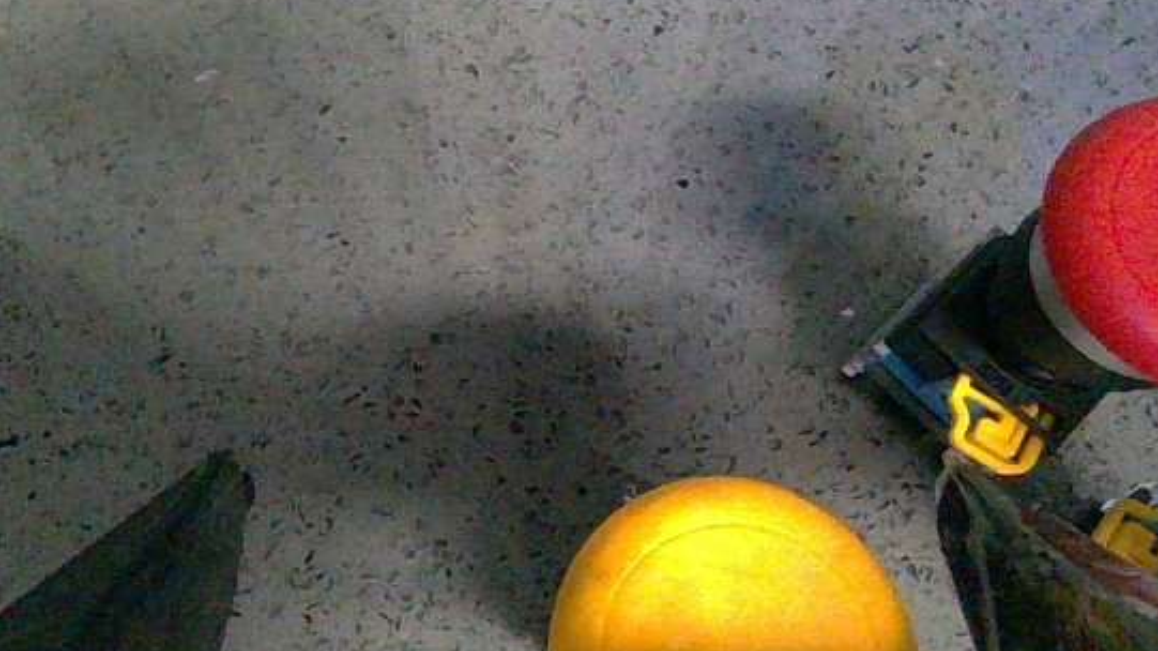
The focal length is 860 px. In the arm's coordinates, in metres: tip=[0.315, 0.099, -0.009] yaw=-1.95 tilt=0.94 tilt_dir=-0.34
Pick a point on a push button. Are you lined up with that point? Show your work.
Push button: at (735, 637)
Where the gripper would land if lowered vertically: (563, 559)
Error right in the picture ≈ 0.014 m
Error up in the picture ≈ -0.018 m
Picture right, in the arm's axes = (cos(yaw), sin(yaw)) = (cos(-1.95), sin(-1.95)) = (-0.370, -0.929)
Picture up, in the arm's axes = (-sin(yaw), cos(yaw)) = (0.929, -0.370)
Move = error right * picture right + error up * picture up = 0.014 * (-0.370, -0.929) + (-0.018) * (0.929, -0.370) = (-0.022, -0.006) m
Target = tip + move = (0.315, 0.099) + (-0.022, -0.006) = (0.293, 0.093) m
Distance to move = sqrt((-0.022)^2 + (-0.006)^2) = 0.023 m
Lined up (within 0.02 m)? 0.023 >= 0.02, so no
